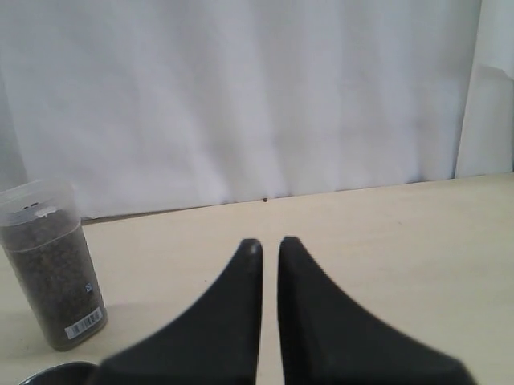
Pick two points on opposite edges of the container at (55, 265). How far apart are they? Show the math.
Actual span ≈ 18.2 cm
Edges: (26, 183), (73, 347)
Apparent span = √((73 - 26)² + (347 - 183)²) = 171 px
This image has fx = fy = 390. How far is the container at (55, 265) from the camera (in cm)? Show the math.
Depth = focal length × actual span / apparent span = 390 × 18.2 / 171 = 41.5 cm
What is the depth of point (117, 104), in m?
0.651
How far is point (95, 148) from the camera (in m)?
0.676
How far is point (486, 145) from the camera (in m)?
0.712
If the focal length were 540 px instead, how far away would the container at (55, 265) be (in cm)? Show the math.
Depth = focal length × actual span / apparent span = 540 × 18.2 / 171 = 57.5 cm
